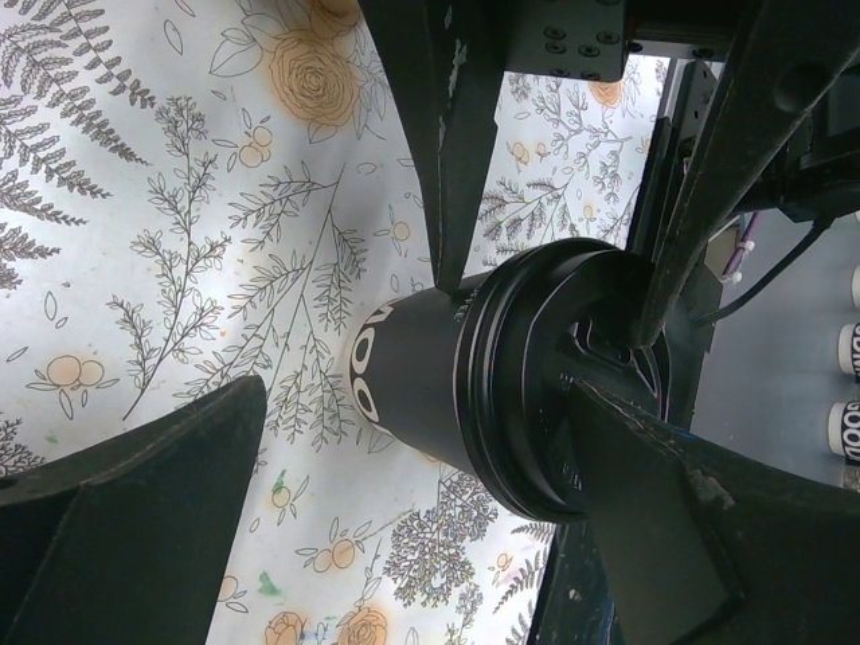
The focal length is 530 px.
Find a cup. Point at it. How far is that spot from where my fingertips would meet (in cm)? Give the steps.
Where the fingertips would meet: at (414, 391), depth ~ 14.9 cm
Cup: at (843, 422), depth ~ 60.7 cm
Forward = object depth - fingertip depth = 60.7 - 14.9 = 45.8 cm
Right of the fingertips ~ 49.6 cm
Down from the fingertips ~ 9.3 cm
Straight-line distance = sqrt(forward**2 + right**2 + down**2) = sqrt(45.8**2 + 49.6**2 + 9.3**2) = 68.1 cm
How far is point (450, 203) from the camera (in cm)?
15.8
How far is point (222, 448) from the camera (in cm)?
11.8
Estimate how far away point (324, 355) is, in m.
0.231
